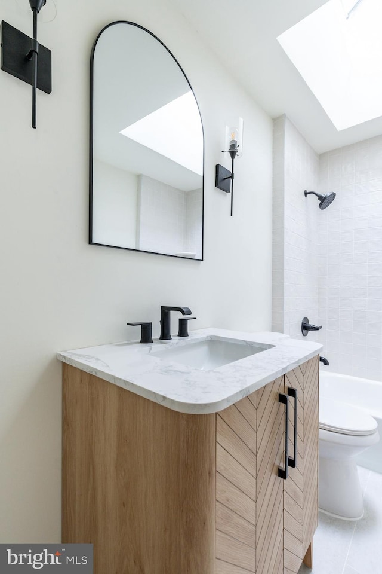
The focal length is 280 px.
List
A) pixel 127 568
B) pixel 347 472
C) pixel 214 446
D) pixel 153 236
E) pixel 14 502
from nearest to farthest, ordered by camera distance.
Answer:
1. pixel 214 446
2. pixel 127 568
3. pixel 14 502
4. pixel 153 236
5. pixel 347 472

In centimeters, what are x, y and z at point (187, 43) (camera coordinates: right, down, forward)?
(-2, -121, 141)

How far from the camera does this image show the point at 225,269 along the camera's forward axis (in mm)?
1668

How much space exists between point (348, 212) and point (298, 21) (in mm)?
1657

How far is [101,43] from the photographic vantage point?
1031 millimetres

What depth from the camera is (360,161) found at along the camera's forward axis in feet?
8.45

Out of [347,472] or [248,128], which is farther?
[248,128]

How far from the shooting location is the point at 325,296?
276cm

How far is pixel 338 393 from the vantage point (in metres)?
2.44

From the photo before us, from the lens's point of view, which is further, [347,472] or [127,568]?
[347,472]

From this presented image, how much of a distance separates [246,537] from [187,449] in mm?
341

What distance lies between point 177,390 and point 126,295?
0.60m

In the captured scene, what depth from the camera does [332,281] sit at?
8.94 ft

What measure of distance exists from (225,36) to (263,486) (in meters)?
1.99

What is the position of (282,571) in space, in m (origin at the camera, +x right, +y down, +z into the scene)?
(0.29, 0.91, 0.91)

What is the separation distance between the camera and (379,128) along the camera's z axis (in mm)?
2357

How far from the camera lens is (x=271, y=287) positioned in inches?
84.7

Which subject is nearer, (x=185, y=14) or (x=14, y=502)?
(x=14, y=502)

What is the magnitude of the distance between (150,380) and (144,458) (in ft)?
0.57

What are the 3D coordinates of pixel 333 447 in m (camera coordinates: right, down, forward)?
(0.75, 0.84, 1.49)

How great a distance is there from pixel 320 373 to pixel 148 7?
106 inches

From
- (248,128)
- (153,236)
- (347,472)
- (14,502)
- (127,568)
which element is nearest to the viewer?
(127,568)

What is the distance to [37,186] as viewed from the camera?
0.89 meters
